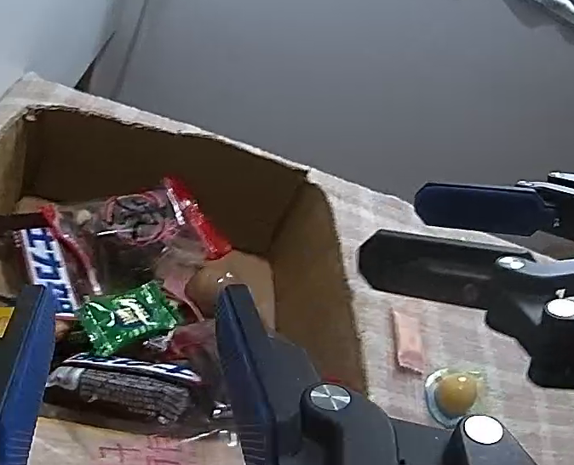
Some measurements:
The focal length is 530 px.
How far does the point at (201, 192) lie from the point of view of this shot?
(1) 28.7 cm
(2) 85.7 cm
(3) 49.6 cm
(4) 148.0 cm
(1)
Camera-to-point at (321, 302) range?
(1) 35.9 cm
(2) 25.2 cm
(2)
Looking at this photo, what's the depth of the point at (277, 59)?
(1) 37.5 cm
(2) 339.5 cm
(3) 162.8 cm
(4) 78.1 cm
(4)
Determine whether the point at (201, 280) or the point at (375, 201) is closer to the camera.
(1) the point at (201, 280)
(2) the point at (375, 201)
(1)
